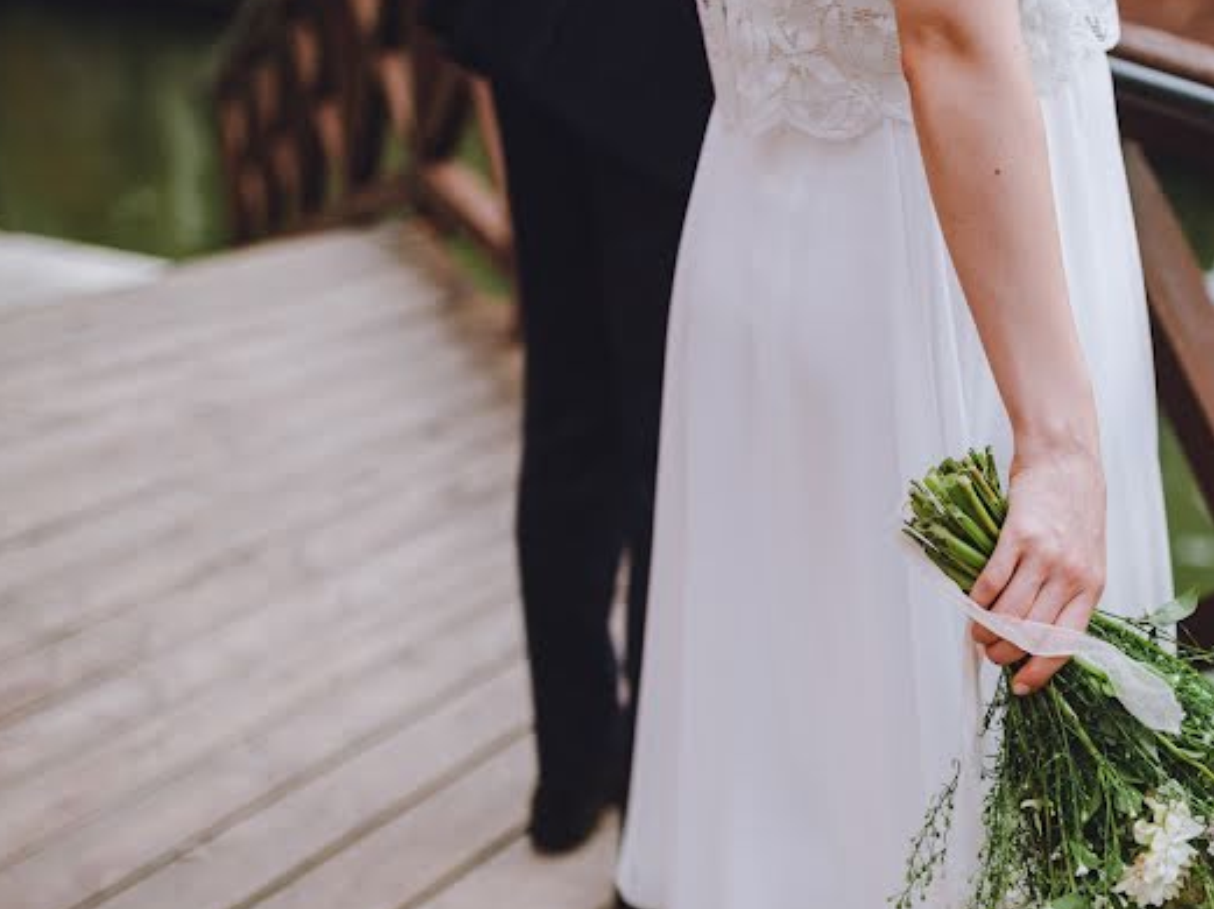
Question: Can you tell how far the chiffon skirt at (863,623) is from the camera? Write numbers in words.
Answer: Five feet.

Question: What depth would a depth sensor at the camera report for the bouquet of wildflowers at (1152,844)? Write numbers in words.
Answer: Five feet.

